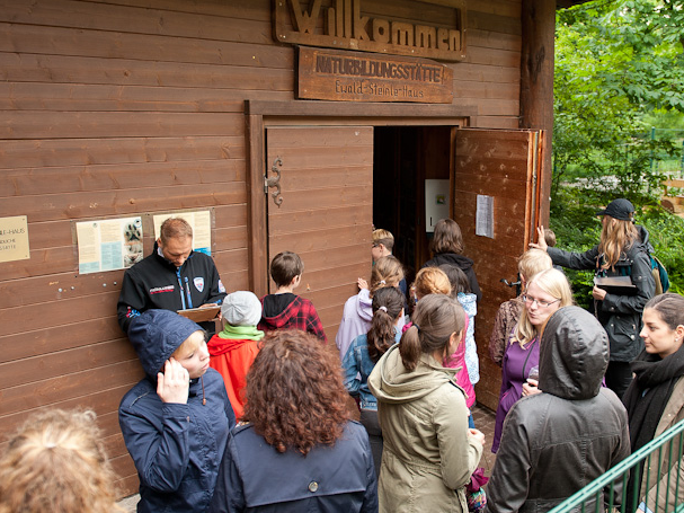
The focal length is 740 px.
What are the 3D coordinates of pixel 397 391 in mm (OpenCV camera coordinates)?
(231, 564, 3058)

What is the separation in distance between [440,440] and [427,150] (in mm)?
4866

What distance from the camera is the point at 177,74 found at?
4662mm

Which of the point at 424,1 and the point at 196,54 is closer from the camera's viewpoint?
the point at 196,54

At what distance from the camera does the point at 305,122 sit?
5.40 m

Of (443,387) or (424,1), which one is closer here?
(443,387)

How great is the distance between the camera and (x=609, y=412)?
108 inches

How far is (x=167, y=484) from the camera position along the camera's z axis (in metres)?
2.71

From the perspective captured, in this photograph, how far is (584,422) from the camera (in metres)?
2.68

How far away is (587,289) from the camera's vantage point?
26.5ft

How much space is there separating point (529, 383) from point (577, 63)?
9.93m

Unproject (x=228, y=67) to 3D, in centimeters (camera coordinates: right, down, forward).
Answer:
(-75, -125, 488)

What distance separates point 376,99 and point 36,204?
2.70 meters

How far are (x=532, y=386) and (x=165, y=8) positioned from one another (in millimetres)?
3114

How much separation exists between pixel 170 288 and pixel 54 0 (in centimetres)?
174

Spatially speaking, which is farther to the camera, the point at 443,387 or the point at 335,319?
the point at 335,319

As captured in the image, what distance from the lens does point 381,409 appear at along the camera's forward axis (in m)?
3.25

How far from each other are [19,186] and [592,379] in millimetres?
3161

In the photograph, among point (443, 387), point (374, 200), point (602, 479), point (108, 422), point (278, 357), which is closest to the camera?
point (602, 479)

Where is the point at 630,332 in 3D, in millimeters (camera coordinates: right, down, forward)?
(2082, 545, 5215)

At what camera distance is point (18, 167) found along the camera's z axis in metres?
4.10

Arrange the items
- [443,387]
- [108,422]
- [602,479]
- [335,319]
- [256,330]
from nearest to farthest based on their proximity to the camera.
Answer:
[602,479], [443,387], [256,330], [108,422], [335,319]

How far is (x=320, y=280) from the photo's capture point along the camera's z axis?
572 centimetres
